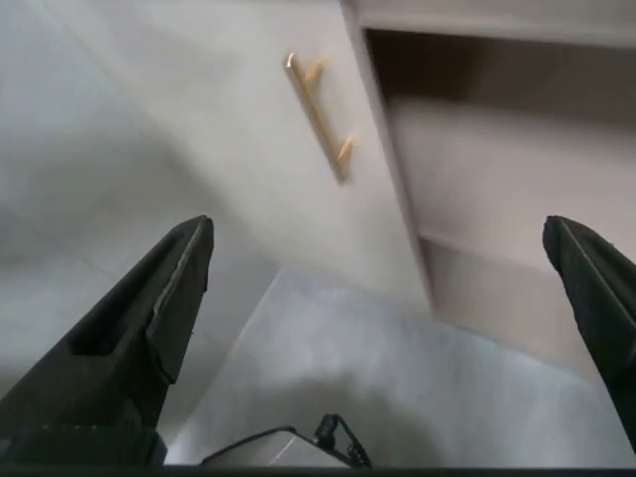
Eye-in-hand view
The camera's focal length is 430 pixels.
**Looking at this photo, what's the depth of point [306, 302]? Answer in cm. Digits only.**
103.4

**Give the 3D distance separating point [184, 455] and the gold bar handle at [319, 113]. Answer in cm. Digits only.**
94.2

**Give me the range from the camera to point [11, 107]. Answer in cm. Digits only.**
51.4

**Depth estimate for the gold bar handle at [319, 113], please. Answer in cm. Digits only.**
35.7

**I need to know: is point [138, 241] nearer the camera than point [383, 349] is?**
yep

